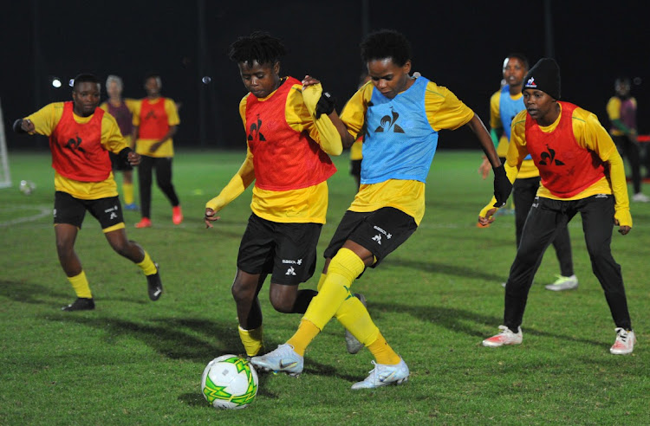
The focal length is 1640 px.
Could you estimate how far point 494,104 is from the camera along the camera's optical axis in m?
15.8

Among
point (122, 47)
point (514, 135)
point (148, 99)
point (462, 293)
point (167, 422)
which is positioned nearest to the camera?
point (167, 422)

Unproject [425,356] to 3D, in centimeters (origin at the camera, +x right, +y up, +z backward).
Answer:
(62, -90, -1022)

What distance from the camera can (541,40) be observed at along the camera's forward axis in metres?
54.4

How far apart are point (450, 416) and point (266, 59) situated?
2173 mm

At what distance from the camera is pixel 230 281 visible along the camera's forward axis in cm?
1537

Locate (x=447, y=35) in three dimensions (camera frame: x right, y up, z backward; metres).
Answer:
(4.20, 6.09, -56.00)

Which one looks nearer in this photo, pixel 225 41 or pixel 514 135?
pixel 514 135

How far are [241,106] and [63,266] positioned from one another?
157 inches

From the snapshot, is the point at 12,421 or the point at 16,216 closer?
the point at 12,421

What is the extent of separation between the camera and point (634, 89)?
5156cm

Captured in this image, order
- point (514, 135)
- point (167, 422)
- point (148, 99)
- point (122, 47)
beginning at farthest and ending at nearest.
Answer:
point (122, 47) > point (148, 99) > point (514, 135) > point (167, 422)

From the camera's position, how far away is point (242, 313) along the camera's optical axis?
952 centimetres

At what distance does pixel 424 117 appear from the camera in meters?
8.98

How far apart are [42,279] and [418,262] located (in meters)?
4.01

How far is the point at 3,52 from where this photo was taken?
62312 millimetres

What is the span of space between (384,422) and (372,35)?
2.23m

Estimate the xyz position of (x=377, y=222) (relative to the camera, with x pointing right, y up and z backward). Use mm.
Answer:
(280, -53, -8734)

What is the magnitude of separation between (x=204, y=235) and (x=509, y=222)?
440 cm

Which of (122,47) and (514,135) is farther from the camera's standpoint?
(122,47)

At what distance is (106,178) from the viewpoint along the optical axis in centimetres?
1334

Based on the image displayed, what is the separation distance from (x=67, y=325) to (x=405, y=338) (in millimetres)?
2585

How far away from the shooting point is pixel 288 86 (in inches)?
358
